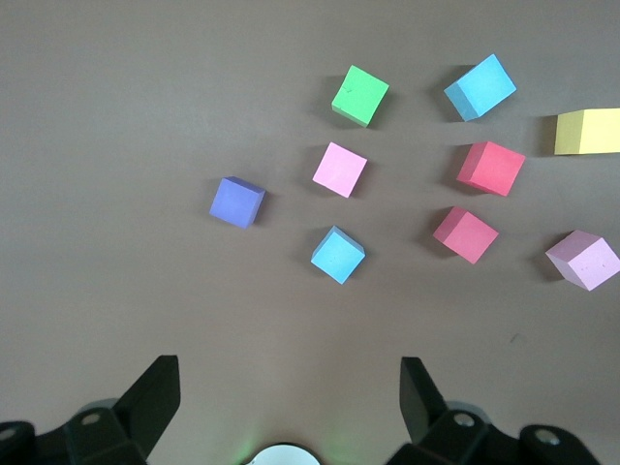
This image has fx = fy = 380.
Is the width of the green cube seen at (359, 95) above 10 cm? no
